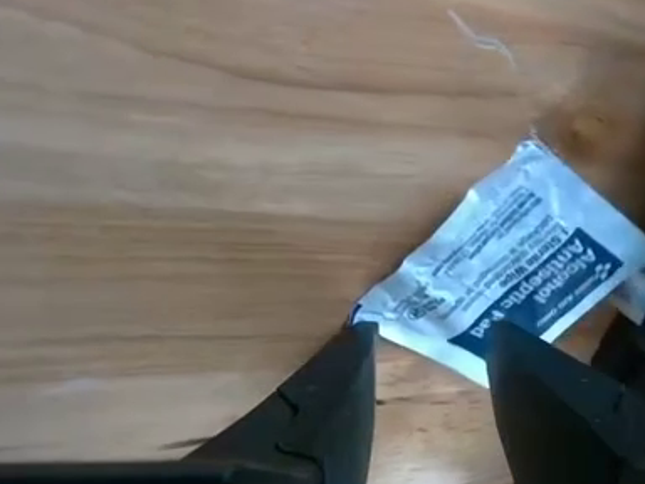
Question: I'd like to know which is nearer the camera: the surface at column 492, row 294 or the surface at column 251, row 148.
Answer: surface at column 251, row 148

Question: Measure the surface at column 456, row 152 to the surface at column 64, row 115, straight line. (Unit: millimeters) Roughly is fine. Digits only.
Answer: 61

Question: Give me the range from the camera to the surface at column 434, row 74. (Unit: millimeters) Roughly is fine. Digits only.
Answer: 87

